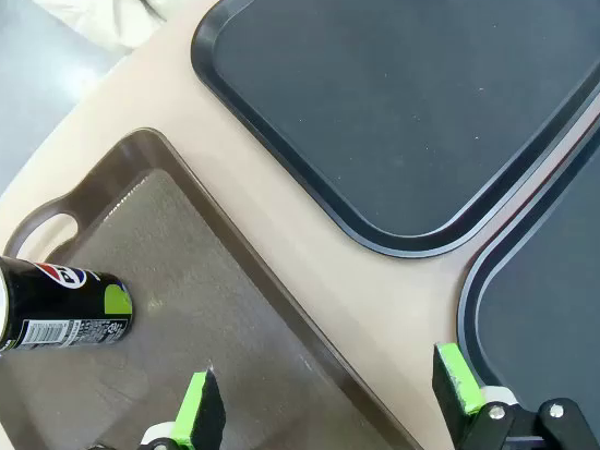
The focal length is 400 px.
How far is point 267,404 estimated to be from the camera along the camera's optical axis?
232mm

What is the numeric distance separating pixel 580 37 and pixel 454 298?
236 mm

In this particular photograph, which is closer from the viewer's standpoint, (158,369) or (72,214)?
(158,369)

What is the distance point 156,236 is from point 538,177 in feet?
0.86

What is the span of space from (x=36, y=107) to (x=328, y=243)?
131.4cm

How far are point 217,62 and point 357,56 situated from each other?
0.346 ft

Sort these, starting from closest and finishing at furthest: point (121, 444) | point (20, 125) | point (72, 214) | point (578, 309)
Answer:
point (578, 309) → point (121, 444) → point (72, 214) → point (20, 125)

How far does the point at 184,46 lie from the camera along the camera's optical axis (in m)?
0.29

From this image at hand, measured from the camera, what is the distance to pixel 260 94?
0.889 feet

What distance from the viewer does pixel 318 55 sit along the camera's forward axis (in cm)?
26.9

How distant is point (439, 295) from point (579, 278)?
99 mm

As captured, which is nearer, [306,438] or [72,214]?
[306,438]

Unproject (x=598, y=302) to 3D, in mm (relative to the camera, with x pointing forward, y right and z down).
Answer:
(204, 196, 48)

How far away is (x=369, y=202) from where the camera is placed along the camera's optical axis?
244 millimetres

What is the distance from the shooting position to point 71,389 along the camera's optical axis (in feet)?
0.85

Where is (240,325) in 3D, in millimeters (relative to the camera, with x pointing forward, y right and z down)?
(244, -38, 64)

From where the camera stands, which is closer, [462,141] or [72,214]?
[462,141]

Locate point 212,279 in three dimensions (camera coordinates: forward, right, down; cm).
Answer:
(25.3, -5.7, 3.6)

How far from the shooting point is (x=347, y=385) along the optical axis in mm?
224

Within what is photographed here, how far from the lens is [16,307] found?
15.4 centimetres

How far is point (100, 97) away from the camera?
0.991ft

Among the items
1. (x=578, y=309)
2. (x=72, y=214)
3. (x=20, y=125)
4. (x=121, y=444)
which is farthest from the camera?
(x=20, y=125)

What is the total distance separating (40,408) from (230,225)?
237mm
